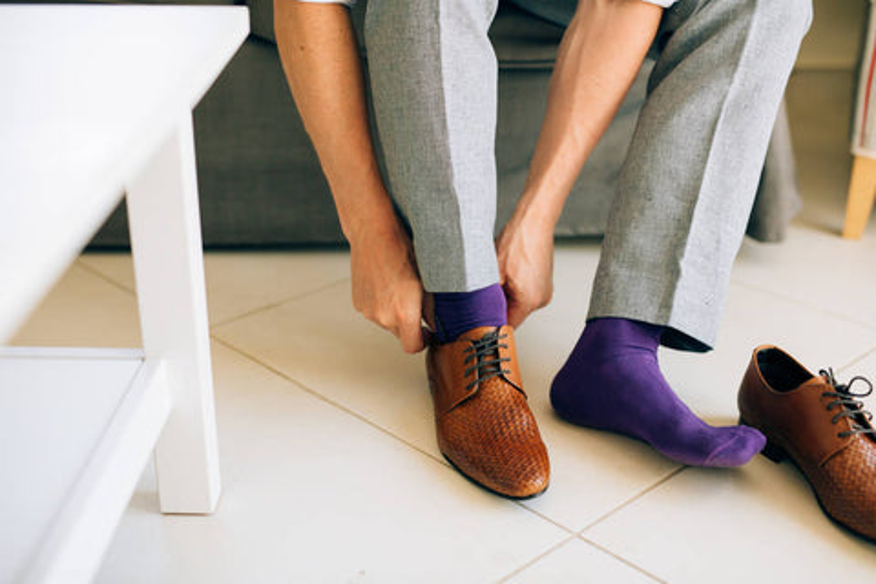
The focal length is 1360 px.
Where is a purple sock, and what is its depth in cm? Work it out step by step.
Pixel: (641, 396)
Opposite edges: (572, 353), (745, 462)
Span in pixels = √((745 - 572)² + (462 - 353)²) = 204 px
Real span ≈ 22.0 cm
Depth = focal length · real span / span in pixels = 1360 · 22.0 / 204 = 146.7 cm
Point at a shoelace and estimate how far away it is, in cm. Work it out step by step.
Pixel: (486, 358)
Opposite edges: (469, 389), (497, 331)
Span in pixels = √((497 - 469)² + (389 - 331)²) = 64 px
Real span ≈ 7.0 cm
Depth = focal length · real span / span in pixels = 1360 · 7.0 / 64 = 148.8 cm
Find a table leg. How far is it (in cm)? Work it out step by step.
Pixel: (176, 320)
Opposite edges: (183, 115), (190, 510)
Span in pixels = √((190 - 183)² + (510 - 115)²) = 395 px
Real span ≈ 36.6 cm
Depth = focal length · real span / span in pixels = 1360 · 36.6 / 395 = 126.0 cm
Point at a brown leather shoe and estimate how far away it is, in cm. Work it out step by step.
Pixel: (486, 413)
Opposite edges: (458, 338), (519, 497)
Span in pixels = √((519 - 458)² + (497 - 338)²) = 170 px
Real span ≈ 18.0 cm
Depth = focal length · real span / span in pixels = 1360 · 18.0 / 170 = 144.0 cm
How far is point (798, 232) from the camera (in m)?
2.119
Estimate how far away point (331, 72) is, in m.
1.491
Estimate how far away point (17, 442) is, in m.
1.199
